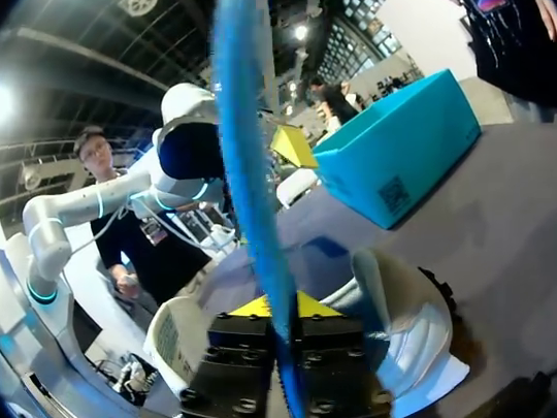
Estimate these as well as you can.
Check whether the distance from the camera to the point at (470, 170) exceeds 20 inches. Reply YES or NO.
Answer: NO.
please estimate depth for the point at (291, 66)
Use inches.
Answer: 257.7 inches.
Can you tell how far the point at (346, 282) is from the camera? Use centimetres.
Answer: 27.4 centimetres.
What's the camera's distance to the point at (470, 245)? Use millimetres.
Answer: 158 millimetres.
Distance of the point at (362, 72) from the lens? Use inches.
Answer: 234.5 inches.
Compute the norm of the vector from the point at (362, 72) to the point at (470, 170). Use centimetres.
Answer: 777.1 centimetres.
